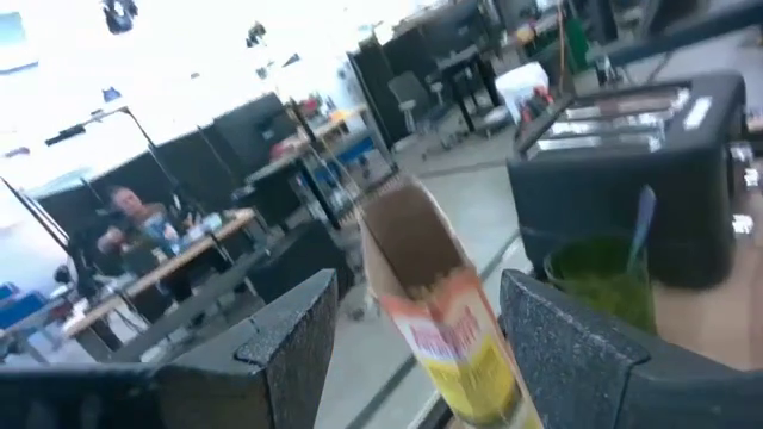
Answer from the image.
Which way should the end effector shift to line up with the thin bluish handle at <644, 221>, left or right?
right
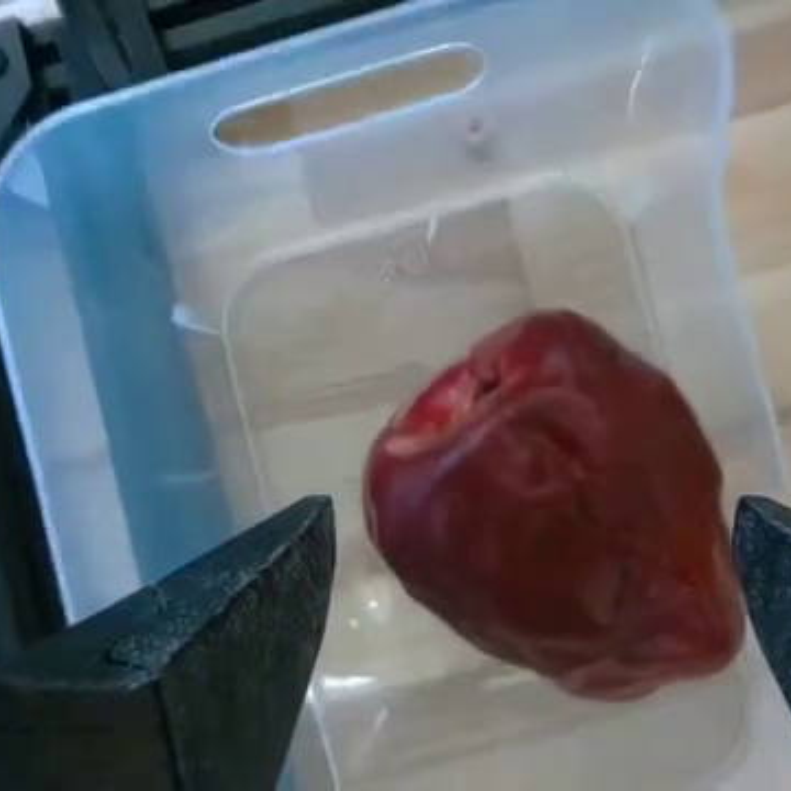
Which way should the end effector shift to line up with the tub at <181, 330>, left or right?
left
